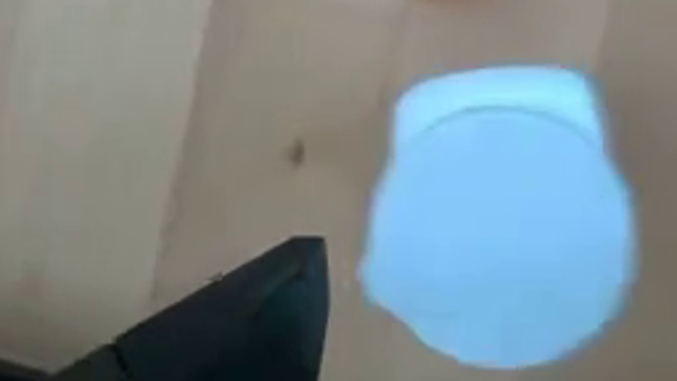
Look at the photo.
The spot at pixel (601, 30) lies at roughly 196 millimetres from the camera.
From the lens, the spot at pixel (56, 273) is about 233 millimetres away.
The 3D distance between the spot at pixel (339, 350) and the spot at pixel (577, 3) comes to 104 millimetres.
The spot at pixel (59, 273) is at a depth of 233 millimetres.
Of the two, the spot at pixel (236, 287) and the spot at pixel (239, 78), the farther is the spot at pixel (239, 78).
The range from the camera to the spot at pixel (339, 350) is 221 millimetres.
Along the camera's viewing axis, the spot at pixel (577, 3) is 196 millimetres out.
